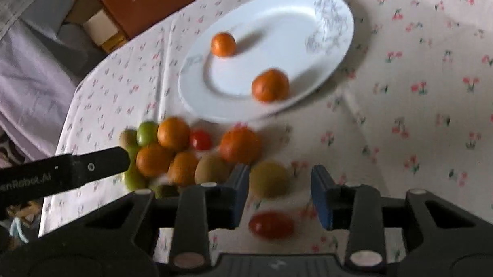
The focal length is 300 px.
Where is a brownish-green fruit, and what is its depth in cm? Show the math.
Pixel: (269, 179)
Endpoints: (270, 159), (270, 199)
Size in the image = 199 - 159 = 40 px
True size ~ 2.8 cm
Distance from the camera = focal length * true size / size in the image = 300 * 2.8 / 40 = 21.0 cm
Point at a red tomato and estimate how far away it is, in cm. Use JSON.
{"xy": [271, 224], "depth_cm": 18.0}
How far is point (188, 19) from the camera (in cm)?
46.5
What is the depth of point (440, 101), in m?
0.205
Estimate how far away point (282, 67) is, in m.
0.298
